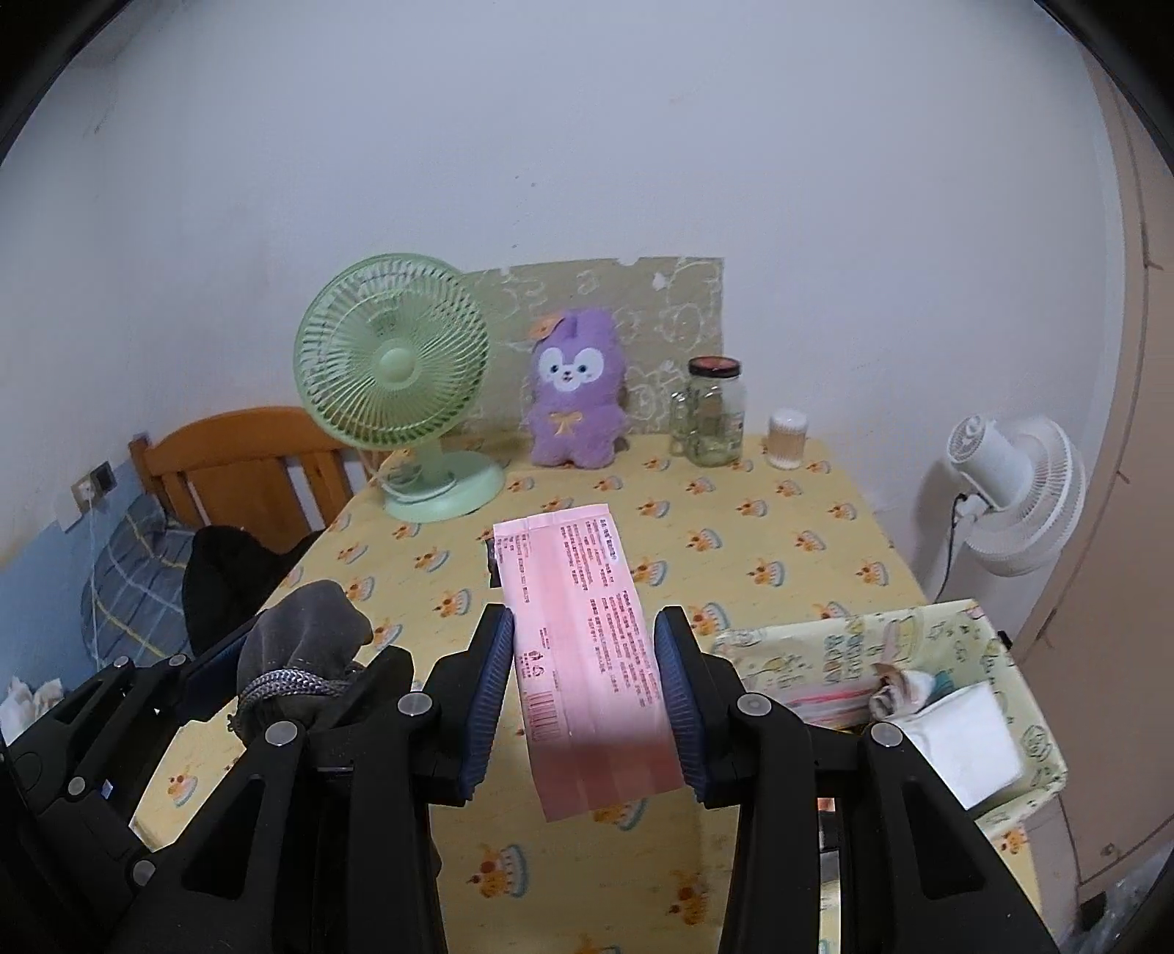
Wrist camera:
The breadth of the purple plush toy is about 11.8 centimetres.
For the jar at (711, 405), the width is 9.9 centimetres.
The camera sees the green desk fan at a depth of 39.3 centimetres.
